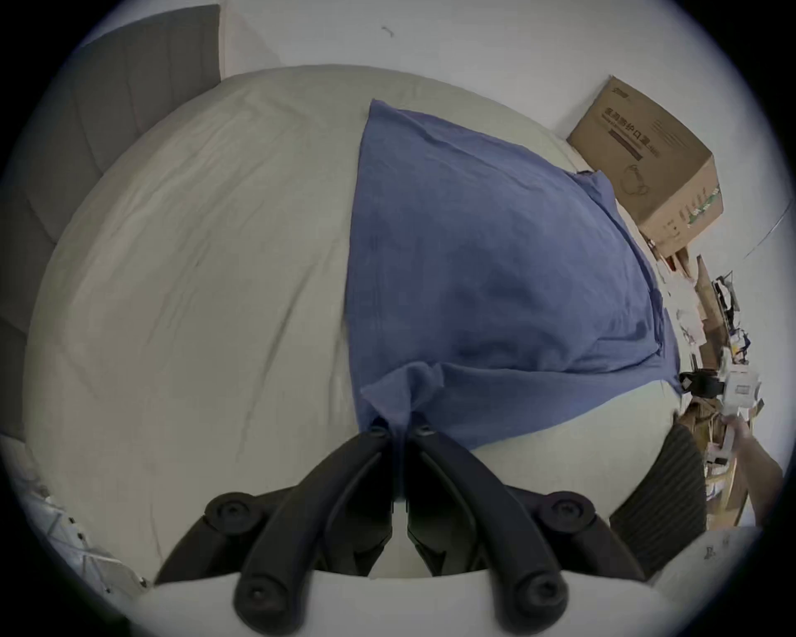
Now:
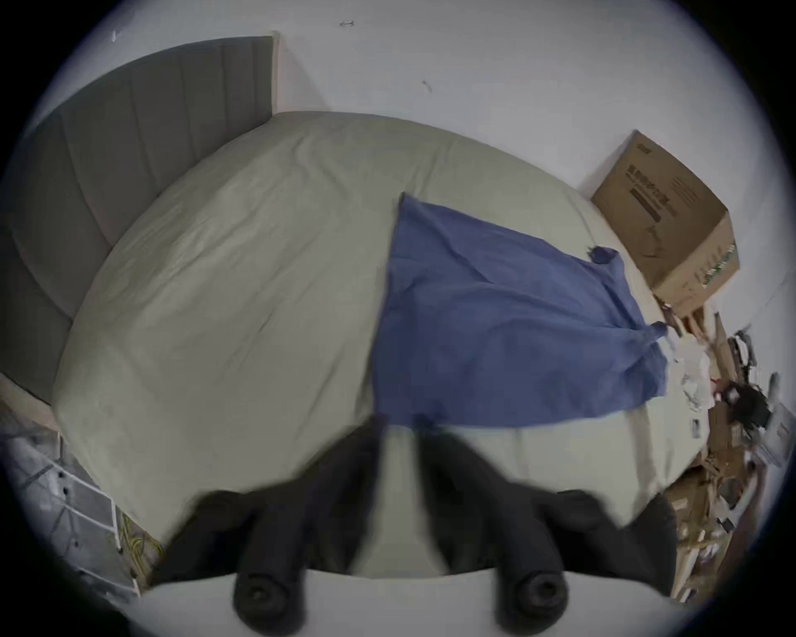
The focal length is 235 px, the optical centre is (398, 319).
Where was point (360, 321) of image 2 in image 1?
[331, 232]
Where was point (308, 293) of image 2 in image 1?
[258, 212]
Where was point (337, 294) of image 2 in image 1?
[296, 206]
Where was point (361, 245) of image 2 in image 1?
[325, 157]
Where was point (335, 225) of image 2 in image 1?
[291, 143]
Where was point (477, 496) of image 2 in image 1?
on the gripper
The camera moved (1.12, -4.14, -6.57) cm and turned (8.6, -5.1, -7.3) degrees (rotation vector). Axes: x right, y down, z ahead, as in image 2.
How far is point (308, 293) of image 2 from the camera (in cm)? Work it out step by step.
In image 1: (258, 212)
Lens distortion: too large to triangulate
Depth ≈ 22.8 cm
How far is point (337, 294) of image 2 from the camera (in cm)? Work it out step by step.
In image 1: (296, 206)
Lens distortion: too large to triangulate
Depth ≈ 23.4 cm
